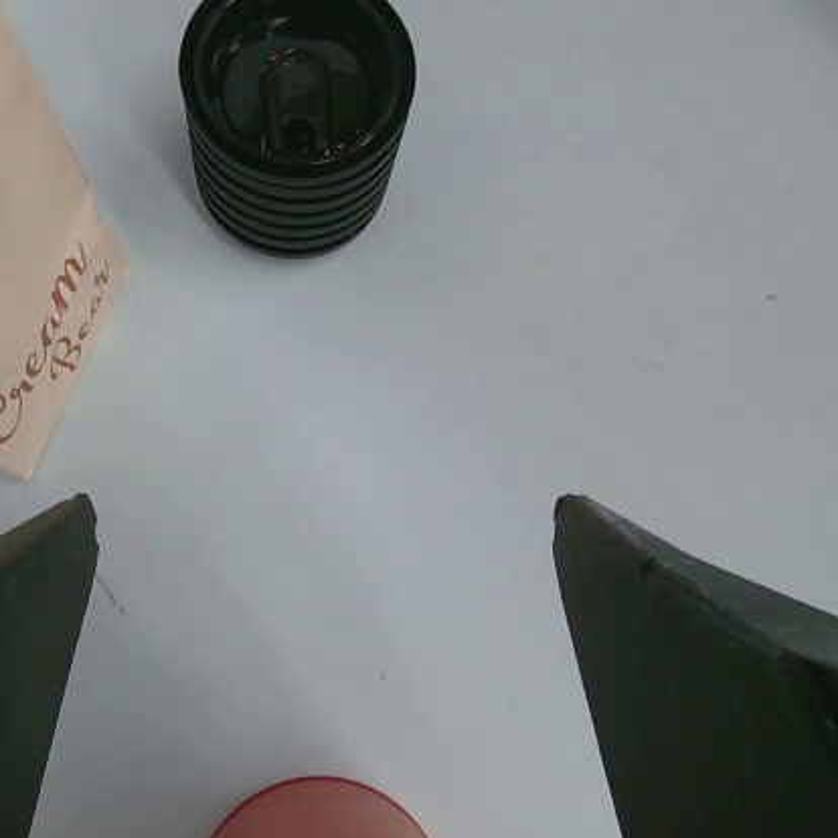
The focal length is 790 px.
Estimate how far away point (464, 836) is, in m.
0.322
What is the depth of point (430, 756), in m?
0.329
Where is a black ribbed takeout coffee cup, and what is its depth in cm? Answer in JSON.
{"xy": [294, 55], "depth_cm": 31.8}
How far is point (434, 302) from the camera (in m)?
0.373
